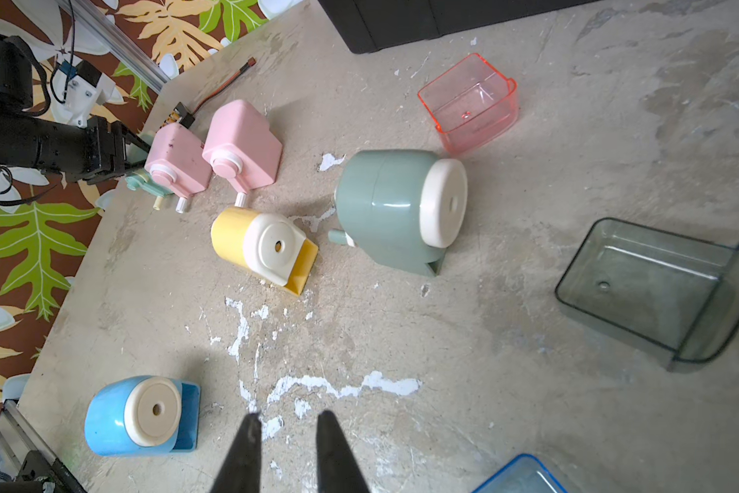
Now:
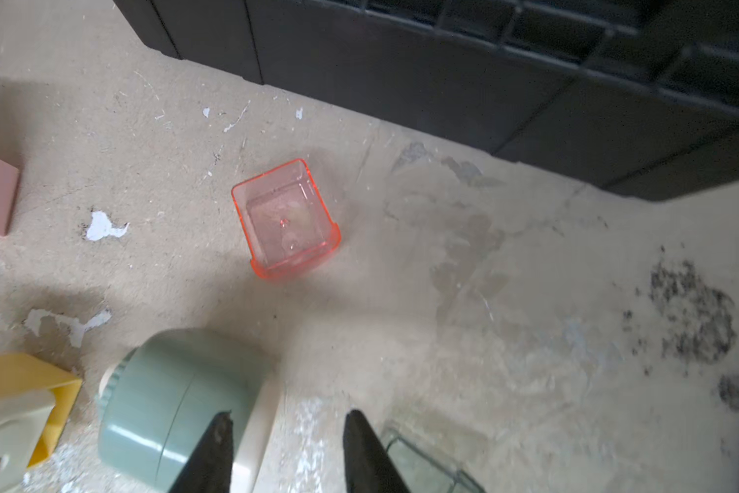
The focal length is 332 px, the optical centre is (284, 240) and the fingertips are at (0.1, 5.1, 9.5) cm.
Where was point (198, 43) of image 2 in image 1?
[389, 25]
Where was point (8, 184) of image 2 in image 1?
[277, 151]
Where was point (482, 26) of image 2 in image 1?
out of view
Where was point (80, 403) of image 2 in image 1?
[316, 263]
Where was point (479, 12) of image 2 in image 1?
out of view
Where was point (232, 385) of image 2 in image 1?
[414, 156]
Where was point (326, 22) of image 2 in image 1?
out of view
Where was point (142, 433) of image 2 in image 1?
[357, 196]
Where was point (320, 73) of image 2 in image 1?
out of view
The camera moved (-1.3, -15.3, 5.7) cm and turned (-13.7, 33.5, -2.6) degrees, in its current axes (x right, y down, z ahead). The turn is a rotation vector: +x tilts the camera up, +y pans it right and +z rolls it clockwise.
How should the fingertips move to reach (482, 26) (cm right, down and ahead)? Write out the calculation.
Same point in image 1: out of view, so can't triangulate
Depth ≈ 13.7 cm
Right of the camera ≈ 8.2 cm
Down from the camera ≈ -8.3 cm
Offset = (right, down, depth) - fingertips = (8.2, -8.3, 13.7) - (0.1, 5.1, 9.5) = (8.1, -13.4, 4.2) cm
Between the fingers? no
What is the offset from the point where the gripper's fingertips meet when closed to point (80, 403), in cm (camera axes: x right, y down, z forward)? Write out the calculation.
Same point in image 1: (316, 263)
Lens distortion: small
With the camera's turn undone = (316, 263) rotated by (13.7, -33.5, 2.6) degrees = (106, 175)
Parallax in y = 175 - 403 = -228 px
Pixels from centre = 175 - 240 = -65 px
Depth = (focal length · move down - pixels from centre · move ahead) / parallax = (332 · (-15.3) - (-65) · 5.7) / (-228) = (-5079.6 - (-370.5)) / (-228) = -4709.1 / (-228) = 20.7 cm
Right of the camera ≈ -12.8 cm
Down from the camera ≈ 9.4 cm
Offset = (right, down, depth) - fingertips = (-12.8, 9.4, 20.7) - (0.1, 5.1, 9.5) = (-12.9, 4.3, 11.2) cm
Between the fingers? no
